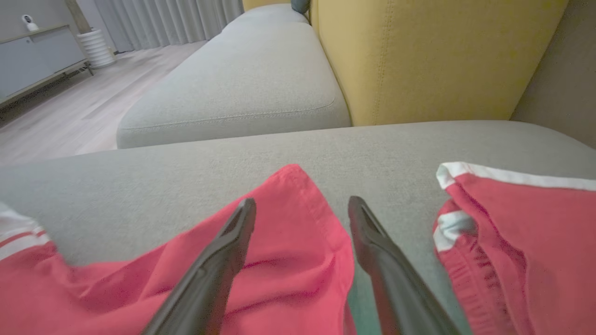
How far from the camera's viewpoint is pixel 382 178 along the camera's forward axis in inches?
9.40

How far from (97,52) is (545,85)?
371.6 cm

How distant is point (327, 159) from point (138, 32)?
163.62 inches

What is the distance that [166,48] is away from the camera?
2.983 metres

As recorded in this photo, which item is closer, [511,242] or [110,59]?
[511,242]

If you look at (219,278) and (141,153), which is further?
(141,153)

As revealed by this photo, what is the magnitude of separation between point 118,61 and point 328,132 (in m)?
3.676

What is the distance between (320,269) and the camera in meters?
0.153

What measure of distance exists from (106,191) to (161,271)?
0.200m

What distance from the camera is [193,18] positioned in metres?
2.984

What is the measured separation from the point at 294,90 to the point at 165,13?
142.24 inches

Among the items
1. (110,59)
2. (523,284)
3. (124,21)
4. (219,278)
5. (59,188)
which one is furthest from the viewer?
(124,21)

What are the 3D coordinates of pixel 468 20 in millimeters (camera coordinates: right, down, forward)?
(251, -246, 325)

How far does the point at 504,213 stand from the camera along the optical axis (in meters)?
0.127

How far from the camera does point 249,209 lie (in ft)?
0.327

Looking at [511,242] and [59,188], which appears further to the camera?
[59,188]

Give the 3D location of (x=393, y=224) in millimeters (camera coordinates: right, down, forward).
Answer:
(80, 33, 194)

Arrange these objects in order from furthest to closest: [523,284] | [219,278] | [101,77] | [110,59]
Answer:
[110,59] → [101,77] → [523,284] → [219,278]

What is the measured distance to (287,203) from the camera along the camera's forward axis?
0.565 ft

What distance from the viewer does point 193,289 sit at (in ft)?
0.209

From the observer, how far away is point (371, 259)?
0.080m

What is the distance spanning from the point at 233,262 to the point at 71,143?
1.728m

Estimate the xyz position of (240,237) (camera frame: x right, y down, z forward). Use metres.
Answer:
(-0.022, 0.019, 0.086)
